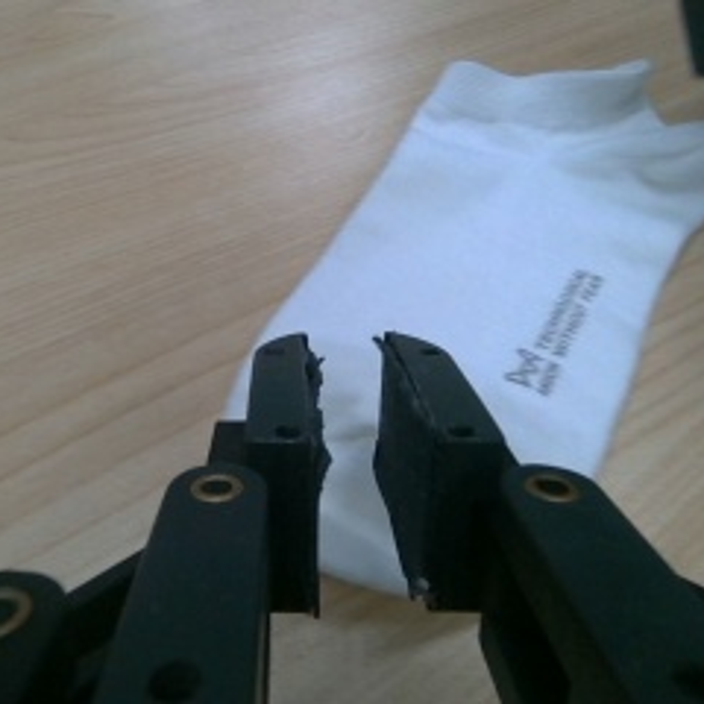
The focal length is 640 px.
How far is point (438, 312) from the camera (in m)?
0.16
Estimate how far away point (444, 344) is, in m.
0.15
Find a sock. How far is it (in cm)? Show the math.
Location: (500, 256)
Endpoints: (339, 234), (622, 395)
Size in the image = √((622 - 339)² + (395 - 234)²) = 326 px
True size ≈ 8.0 cm
Depth = focal length × true size / size in the image = 640 × 8.0 / 326 = 15.7 cm
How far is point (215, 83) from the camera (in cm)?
21.3
